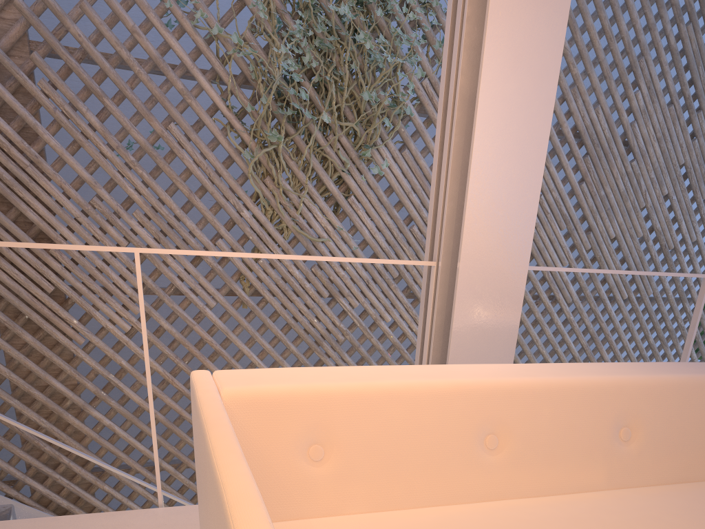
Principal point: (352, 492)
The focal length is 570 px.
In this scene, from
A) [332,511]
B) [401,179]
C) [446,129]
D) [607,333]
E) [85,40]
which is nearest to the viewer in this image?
[332,511]

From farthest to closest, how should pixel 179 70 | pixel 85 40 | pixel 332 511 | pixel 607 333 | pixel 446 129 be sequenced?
pixel 607 333 > pixel 179 70 > pixel 85 40 > pixel 446 129 > pixel 332 511

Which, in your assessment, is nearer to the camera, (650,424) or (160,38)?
(650,424)

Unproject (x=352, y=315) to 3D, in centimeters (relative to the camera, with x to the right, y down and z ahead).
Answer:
(0, -83, 266)

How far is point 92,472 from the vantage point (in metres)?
2.55

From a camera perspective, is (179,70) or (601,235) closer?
(179,70)

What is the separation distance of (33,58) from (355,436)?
208 centimetres

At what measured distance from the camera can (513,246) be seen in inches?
42.2

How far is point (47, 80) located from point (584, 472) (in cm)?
371

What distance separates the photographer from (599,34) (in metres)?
2.69

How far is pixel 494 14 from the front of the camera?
0.91 m

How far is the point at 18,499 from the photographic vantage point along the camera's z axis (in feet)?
7.77

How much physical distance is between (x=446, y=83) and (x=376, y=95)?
1368mm

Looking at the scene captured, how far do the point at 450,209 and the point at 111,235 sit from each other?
1587 millimetres

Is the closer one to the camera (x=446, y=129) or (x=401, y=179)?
(x=446, y=129)

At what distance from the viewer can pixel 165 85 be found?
2.08 meters

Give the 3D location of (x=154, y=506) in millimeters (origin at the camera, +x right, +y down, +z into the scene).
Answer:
(-1454, 105, 4162)

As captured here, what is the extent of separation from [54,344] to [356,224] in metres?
1.37

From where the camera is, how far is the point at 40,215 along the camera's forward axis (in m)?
2.11

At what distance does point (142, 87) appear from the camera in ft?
10.4

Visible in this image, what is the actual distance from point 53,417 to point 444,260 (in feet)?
6.20

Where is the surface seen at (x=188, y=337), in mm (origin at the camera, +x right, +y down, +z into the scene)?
(-1091, -1030, 3779)

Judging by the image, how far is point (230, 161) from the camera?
7.42ft
